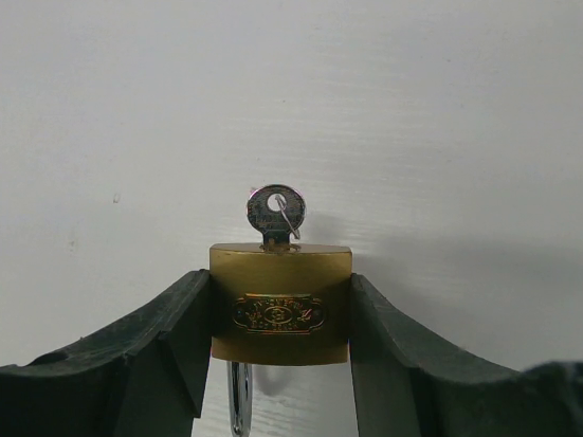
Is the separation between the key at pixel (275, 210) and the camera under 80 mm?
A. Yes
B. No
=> B.
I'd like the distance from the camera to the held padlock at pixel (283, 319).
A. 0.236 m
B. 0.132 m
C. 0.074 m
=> B.
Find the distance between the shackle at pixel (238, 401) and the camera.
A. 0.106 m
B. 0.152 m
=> B.
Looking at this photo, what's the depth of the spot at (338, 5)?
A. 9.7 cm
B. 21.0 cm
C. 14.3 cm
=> B.
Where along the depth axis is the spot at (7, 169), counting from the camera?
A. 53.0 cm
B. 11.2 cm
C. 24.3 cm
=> C.
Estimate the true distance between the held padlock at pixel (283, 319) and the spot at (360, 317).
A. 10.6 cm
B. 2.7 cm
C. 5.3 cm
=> B.
